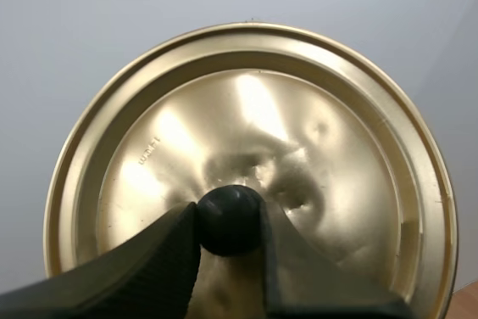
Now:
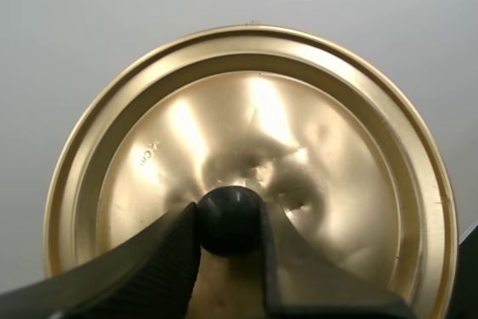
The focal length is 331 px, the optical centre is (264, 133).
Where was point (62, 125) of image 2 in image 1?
[3, 177]
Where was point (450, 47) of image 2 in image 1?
[369, 46]
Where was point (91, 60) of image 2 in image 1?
[26, 106]
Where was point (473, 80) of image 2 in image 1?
[393, 72]
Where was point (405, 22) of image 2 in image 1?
[326, 29]
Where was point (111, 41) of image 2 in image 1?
[44, 85]
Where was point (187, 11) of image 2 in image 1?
[119, 45]
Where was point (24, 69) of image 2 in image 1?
out of view
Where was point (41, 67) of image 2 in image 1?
out of view
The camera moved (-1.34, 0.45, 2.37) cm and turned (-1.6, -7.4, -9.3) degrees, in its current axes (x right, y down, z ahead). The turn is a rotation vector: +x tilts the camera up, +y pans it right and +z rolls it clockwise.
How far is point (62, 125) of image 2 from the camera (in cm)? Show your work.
Same point in image 1: (3, 177)
Lens distortion: small
With the camera's turn undone = (3, 177) rotated by (1.6, 7.4, 9.3) degrees = (64, 129)
Shift in y = 129 - 125 = 4 px, too small to triangulate
Depth: about 44.4 cm
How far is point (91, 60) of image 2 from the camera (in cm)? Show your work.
Same point in image 1: (26, 106)
Lens distortion: small
With the camera's turn undone = (26, 106) rotated by (1.6, 7.4, 9.3) degrees = (92, 67)
Shift in y = 67 - 60 = 7 px, too small to triangulate
Depth: about 44.2 cm
